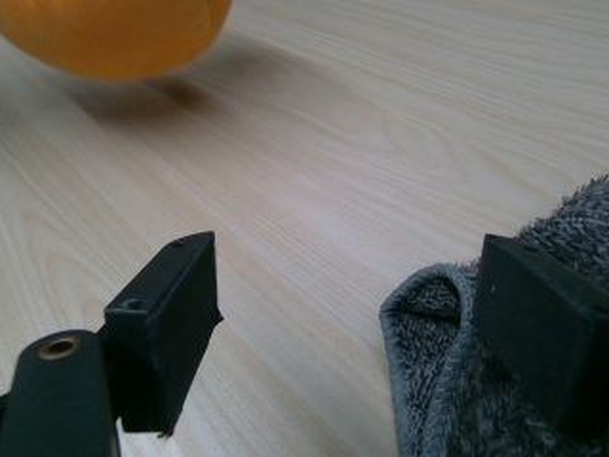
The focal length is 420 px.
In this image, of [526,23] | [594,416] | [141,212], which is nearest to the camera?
[594,416]

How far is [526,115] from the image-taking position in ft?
0.74

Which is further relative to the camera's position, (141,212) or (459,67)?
(459,67)

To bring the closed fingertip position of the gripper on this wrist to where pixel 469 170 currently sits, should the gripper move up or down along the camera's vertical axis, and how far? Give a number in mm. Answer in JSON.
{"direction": "up", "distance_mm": 35}

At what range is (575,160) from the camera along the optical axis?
199mm

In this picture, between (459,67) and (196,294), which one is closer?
(196,294)

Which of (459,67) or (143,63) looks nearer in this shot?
(143,63)

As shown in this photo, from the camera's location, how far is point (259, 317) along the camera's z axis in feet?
0.55

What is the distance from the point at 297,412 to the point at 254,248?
0.08m

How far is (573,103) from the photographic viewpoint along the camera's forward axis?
22.7 cm

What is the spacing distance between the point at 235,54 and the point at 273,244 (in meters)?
0.20

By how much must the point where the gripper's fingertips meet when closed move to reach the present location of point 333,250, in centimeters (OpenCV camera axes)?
(0.4, 0.3, 7.2)

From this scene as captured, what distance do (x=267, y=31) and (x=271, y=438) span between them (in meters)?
0.31

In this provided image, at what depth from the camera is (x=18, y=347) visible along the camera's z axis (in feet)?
0.57

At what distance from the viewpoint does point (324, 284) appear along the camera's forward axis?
174 mm

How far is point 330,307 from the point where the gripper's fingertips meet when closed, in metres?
0.06

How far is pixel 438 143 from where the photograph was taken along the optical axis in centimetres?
22.1

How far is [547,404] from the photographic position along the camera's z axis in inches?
2.91

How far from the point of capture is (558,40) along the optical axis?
27.2 centimetres

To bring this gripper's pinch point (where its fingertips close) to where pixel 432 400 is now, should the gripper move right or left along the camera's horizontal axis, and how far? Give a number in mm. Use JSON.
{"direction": "right", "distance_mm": 29}

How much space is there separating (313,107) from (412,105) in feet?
0.20

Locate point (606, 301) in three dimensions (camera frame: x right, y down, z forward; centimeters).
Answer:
(5.0, 1.2, 6.8)

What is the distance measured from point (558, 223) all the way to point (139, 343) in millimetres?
118

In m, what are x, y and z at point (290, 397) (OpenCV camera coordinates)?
(-0.005, 0.059, 0.145)

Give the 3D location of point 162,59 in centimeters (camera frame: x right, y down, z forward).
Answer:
(-8.3, -9.8, 24.0)

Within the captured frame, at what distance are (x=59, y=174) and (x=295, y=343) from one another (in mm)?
190

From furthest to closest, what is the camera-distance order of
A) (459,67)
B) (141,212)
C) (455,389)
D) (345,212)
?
1. (459,67)
2. (141,212)
3. (345,212)
4. (455,389)
